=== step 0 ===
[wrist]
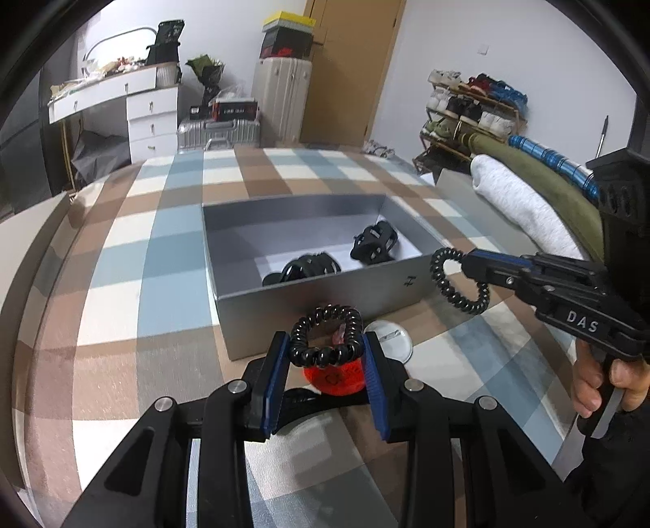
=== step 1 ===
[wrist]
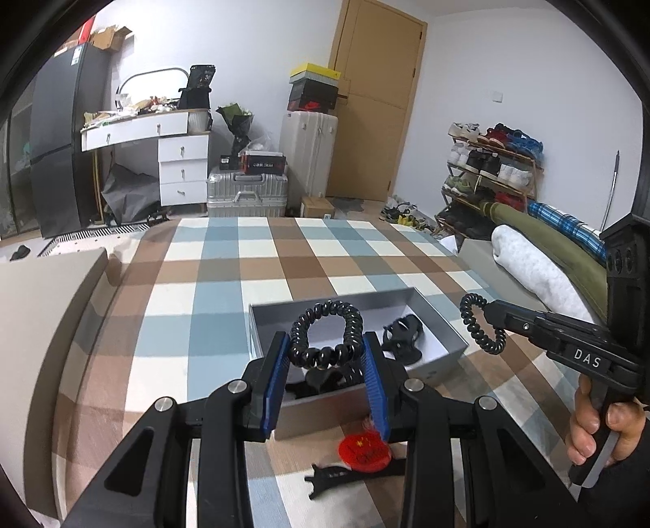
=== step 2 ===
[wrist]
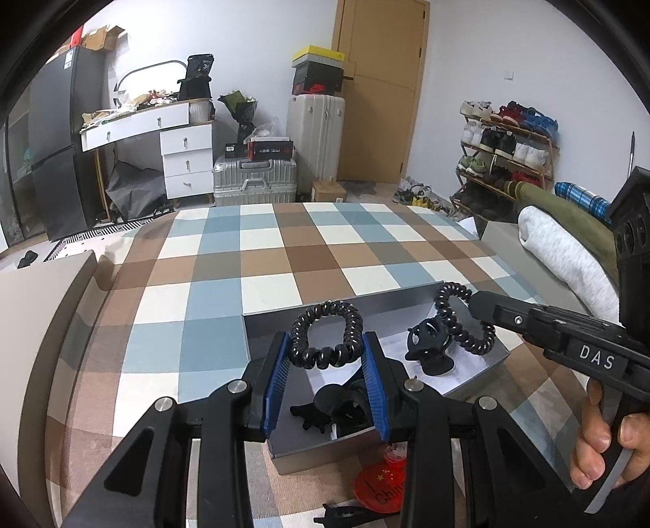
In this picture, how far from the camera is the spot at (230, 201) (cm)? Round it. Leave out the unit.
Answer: 128
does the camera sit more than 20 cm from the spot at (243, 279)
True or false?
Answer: True.
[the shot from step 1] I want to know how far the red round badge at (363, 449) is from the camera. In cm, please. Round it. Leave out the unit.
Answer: 16
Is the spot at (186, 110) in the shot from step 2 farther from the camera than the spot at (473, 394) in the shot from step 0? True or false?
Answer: True.
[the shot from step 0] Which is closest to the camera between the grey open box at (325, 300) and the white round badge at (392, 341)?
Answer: grey open box
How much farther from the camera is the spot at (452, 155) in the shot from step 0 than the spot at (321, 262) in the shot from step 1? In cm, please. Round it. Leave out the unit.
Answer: 99
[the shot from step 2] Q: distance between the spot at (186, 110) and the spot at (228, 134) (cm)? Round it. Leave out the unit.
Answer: 55
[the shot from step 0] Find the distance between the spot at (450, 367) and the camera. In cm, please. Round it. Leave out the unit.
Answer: 18
